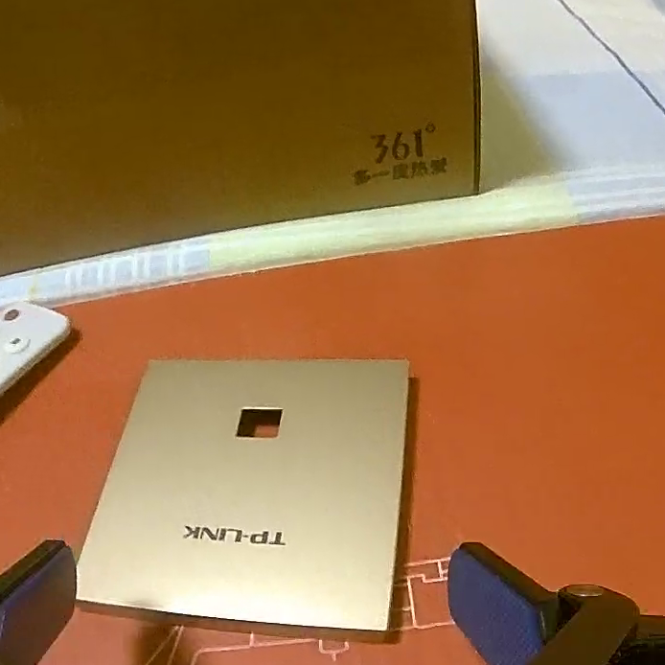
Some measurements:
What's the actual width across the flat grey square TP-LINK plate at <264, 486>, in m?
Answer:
0.085 m
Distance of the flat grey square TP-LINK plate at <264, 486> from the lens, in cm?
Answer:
19.4 cm
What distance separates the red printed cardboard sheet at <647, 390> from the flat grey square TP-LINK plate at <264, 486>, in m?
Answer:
0.120 m
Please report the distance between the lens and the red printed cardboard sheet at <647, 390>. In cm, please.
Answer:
19.8 cm
